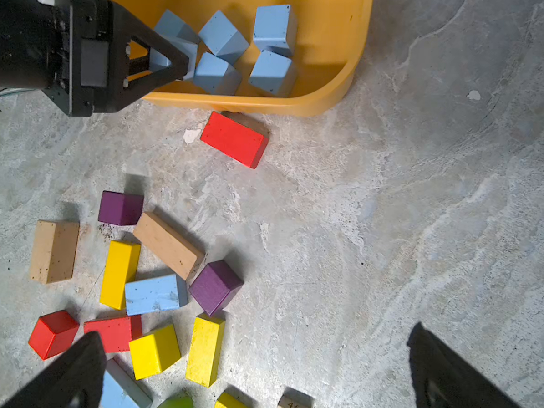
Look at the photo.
- To reach the blue block near (158, 293), which way would the blue cube near (276, 18) need to slide across the image, right or left?
A: right
B: left
- B
- With the blue block near (158, 293) as the fixed target, is the blue cube near (276, 18) moved down or up in the image?
A: down
B: up
- A
